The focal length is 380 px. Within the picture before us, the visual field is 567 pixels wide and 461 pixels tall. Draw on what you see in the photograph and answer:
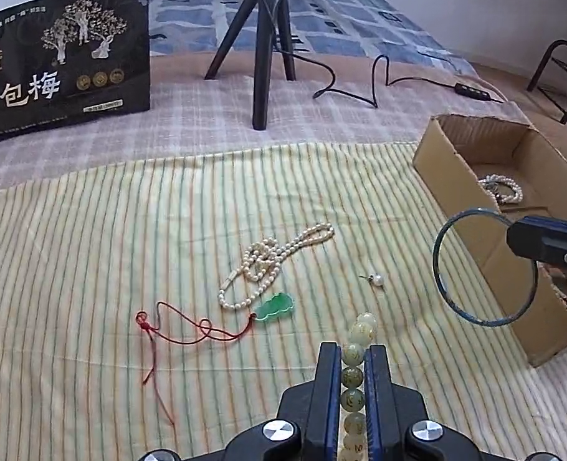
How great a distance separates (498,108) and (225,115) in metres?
0.46

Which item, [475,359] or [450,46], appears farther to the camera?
[450,46]

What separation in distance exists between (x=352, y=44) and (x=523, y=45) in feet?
5.61

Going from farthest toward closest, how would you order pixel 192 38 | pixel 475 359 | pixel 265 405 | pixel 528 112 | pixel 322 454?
pixel 528 112
pixel 192 38
pixel 475 359
pixel 265 405
pixel 322 454

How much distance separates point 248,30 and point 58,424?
2.325 feet

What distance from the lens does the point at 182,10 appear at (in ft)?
2.40

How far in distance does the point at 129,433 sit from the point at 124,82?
35.1cm

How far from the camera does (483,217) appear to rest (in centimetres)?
28.9

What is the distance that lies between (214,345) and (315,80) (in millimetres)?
406

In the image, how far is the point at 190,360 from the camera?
9.01 inches

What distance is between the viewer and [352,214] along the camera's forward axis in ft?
1.09

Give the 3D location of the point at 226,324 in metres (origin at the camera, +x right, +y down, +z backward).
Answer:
(-0.039, 0.062, -0.249)

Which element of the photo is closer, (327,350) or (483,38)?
(327,350)

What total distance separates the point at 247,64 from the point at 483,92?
1.337ft

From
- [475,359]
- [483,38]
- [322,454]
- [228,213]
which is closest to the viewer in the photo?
[322,454]

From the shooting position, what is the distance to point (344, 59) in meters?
0.58

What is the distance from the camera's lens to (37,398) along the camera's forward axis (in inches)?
7.57

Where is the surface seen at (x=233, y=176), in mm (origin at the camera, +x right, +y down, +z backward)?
(-47, -50, -349)

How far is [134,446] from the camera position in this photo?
0.19m

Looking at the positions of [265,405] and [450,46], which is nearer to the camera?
[265,405]

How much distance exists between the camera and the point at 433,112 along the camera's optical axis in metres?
0.50

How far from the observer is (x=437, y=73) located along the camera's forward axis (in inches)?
24.36

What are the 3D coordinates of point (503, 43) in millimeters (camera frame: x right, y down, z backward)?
(1157, -1070, -1693)
